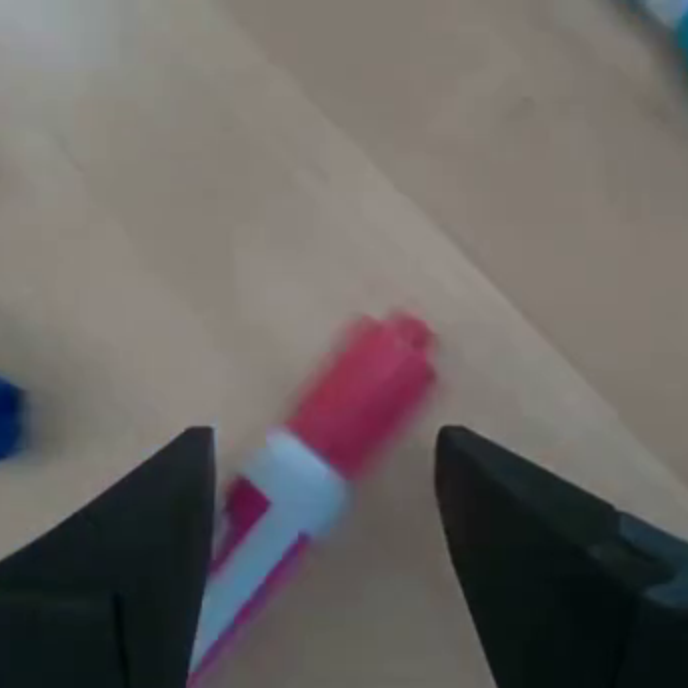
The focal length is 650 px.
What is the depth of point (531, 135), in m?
0.130
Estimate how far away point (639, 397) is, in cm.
11.7
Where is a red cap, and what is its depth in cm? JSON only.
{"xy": [341, 409], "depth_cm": 11.8}
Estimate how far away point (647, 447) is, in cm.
11.5
